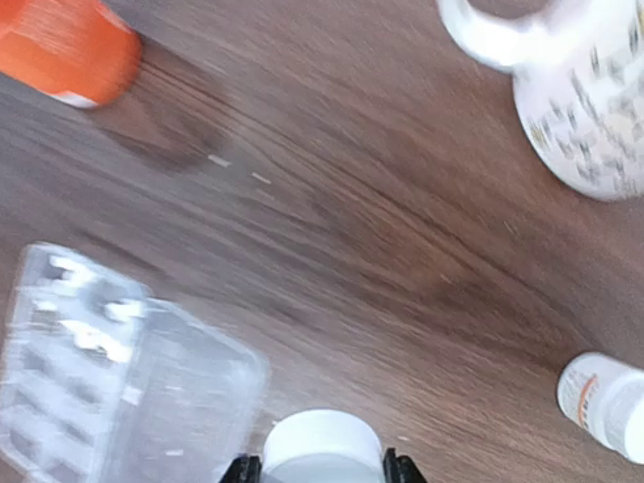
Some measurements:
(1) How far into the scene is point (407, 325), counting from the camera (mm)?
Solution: 184
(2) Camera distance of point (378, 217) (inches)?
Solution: 7.4
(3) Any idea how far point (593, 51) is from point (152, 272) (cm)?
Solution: 19.5
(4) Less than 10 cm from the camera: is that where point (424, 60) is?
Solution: no
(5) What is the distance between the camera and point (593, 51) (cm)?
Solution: 10.4
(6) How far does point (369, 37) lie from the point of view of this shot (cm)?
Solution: 19.0
